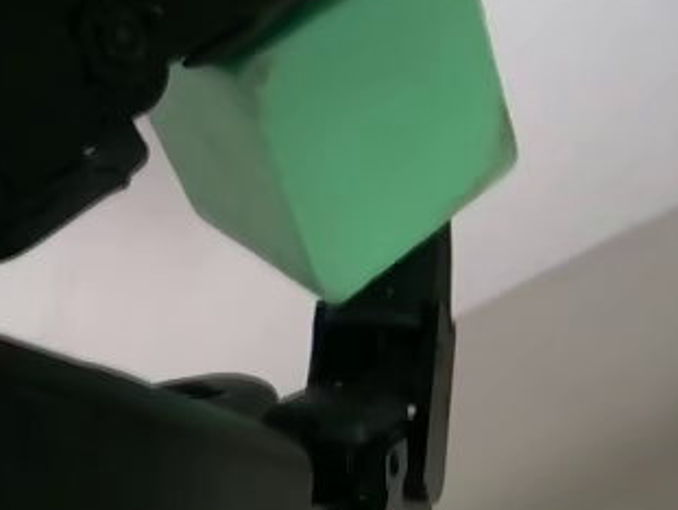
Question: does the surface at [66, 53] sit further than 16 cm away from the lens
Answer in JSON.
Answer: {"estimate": false}

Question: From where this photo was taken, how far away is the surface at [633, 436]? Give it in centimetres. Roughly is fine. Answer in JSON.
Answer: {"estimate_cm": 80}

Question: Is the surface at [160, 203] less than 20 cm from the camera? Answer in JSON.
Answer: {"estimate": false}

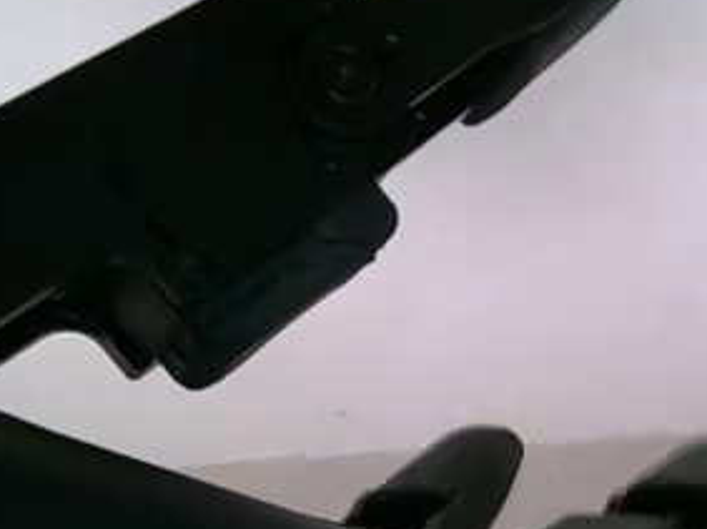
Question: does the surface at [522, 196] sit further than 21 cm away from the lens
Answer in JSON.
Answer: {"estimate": true}

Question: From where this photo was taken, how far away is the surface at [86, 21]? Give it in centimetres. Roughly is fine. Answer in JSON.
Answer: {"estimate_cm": 35}

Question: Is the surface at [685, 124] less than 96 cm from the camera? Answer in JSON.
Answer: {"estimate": true}

